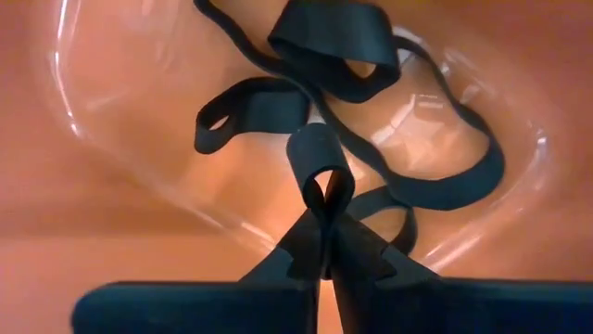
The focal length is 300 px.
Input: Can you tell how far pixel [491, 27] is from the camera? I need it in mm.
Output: I'd say 117 mm.
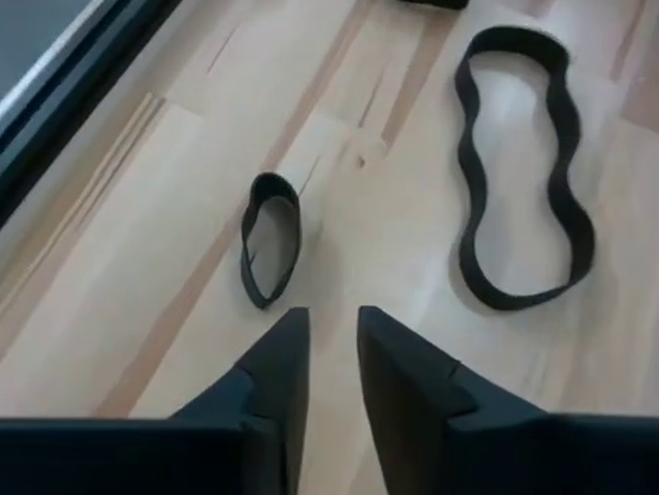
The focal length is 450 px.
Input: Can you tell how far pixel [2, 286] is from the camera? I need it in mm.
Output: I'd say 181 mm.
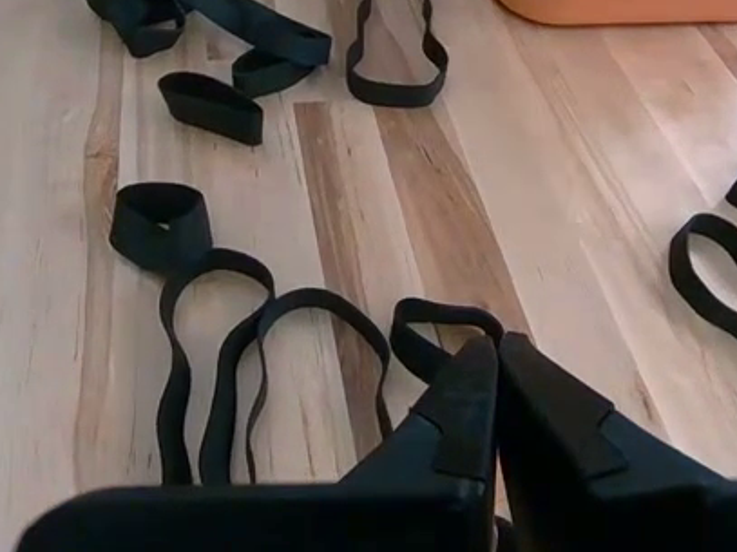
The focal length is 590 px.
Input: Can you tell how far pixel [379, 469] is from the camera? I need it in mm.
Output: I'd say 61 mm.
